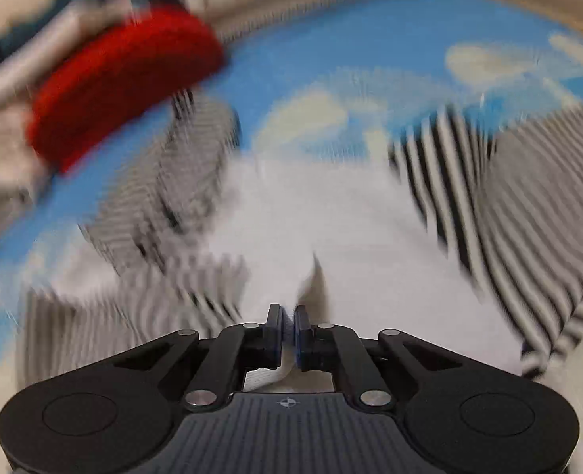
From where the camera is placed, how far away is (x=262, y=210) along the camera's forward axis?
26.4 cm

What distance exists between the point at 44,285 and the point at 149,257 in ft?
0.98

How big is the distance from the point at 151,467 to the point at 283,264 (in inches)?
7.39

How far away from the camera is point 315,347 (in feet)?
0.30

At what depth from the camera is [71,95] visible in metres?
0.50

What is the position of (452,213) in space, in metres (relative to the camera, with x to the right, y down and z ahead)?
(0.116, -0.017, 0.193)

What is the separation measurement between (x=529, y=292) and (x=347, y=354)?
0.493ft

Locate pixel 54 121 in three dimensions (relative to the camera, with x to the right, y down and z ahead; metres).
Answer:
(-0.594, -0.294, 0.529)

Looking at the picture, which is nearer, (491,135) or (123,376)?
(123,376)

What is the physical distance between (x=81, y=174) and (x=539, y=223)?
84.3cm

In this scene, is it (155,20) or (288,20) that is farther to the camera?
(288,20)

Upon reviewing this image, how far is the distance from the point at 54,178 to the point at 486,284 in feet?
3.31

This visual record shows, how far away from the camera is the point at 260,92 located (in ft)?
1.46

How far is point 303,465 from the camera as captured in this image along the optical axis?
3.9 centimetres

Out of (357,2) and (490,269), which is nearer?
(490,269)

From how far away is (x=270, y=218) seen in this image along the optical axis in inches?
10.03

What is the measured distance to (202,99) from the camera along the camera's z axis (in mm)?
450

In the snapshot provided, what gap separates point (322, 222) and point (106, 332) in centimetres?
23.6

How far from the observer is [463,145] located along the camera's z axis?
0.639 ft

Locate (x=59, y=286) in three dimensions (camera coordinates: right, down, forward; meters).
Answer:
(-0.325, 0.067, 0.320)

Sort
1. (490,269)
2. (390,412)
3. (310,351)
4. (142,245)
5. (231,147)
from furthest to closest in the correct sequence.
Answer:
(231,147) > (142,245) > (490,269) > (310,351) > (390,412)

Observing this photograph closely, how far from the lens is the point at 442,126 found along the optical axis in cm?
20.3

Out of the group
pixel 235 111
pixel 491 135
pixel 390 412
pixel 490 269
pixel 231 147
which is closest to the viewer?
pixel 390 412
